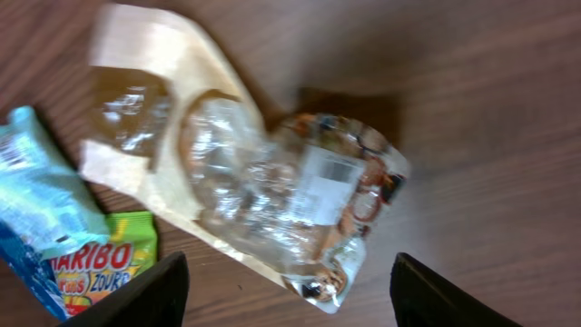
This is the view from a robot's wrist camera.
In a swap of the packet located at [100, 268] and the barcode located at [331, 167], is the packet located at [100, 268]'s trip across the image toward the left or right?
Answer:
Right
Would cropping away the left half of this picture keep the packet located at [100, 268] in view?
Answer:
No
